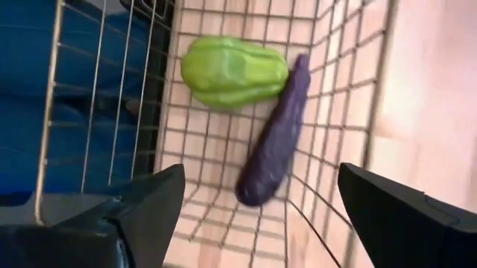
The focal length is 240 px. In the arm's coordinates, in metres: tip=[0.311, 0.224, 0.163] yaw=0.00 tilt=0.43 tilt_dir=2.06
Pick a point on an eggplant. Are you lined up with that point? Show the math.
Eggplant: at (265, 167)
Spot straight below the gripper: (276, 155)
Error right in the image ≈ -0.010 m
Error up in the image ≈ -0.012 m
Image right, in the arm's axes = (cos(yaw), sin(yaw)) = (cos(0.00), sin(0.00)) = (1.000, 0.000)
Image up, in the arm's axes = (-sin(yaw), cos(yaw)) = (0.000, 1.000)
Move = error right × image right + error up × image up = -0.010 × (1.000, 0.000) + (-0.012) × (0.000, 1.000) = (-0.010, -0.012) m
Target = tip + move = (0.311, 0.224) + (-0.010, -0.012) = (0.301, 0.212) m
Length of the move = √((-0.010)² + (-0.012)²) = 0.016 m
Lined up (within 0.02 m)? 0.016 < 0.02, so yes
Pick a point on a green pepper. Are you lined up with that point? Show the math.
Green pepper: at (234, 71)
Spot straight below the gripper: (276, 155)
Error right in the image ≈ -0.036 m
Error up in the image ≈ 0.077 m
Image right, in the arm's axes = (cos(yaw), sin(yaw)) = (cos(0.00), sin(0.00)) = (1.000, 0.000)
Image up, in the arm's axes = (-sin(yaw), cos(yaw)) = (0.000, 1.000)
Move = error right × image right + error up × image up = -0.036 × (1.000, 0.000) + 0.077 × (0.000, 1.000) = (-0.036, 0.077) m
Target = tip + move = (0.311, 0.224) + (-0.036, 0.077) = (0.275, 0.301) m
Length of the move = √((-0.036)² + 0.077²) = 0.085 m
Lined up (within 0.02 m)? 0.085 ≥ 0.02, so no
